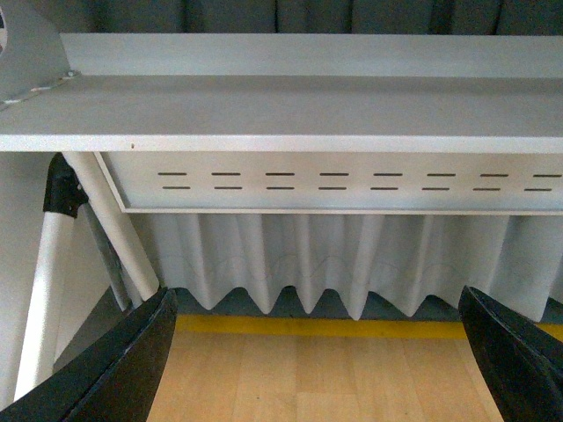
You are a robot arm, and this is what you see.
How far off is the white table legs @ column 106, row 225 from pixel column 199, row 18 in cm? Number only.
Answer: 36.5
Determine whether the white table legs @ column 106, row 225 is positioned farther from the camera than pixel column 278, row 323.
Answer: nope
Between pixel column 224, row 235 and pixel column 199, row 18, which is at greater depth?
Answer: pixel column 224, row 235
